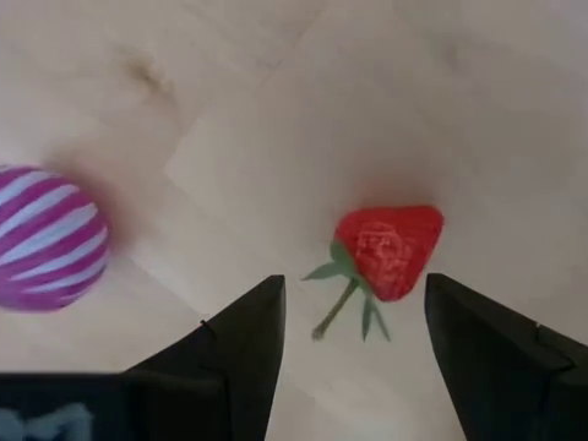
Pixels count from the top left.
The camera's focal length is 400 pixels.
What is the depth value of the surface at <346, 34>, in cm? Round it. Roughly 11 cm from the viewpoint.
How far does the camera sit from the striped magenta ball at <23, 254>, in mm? About 133 mm from the camera.
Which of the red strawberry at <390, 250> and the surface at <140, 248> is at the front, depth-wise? That would be the red strawberry at <390, 250>.
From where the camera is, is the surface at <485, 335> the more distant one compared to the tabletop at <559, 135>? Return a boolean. False
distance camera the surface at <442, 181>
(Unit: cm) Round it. The depth is 13 cm.
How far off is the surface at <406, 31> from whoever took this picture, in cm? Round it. 11 cm or so.
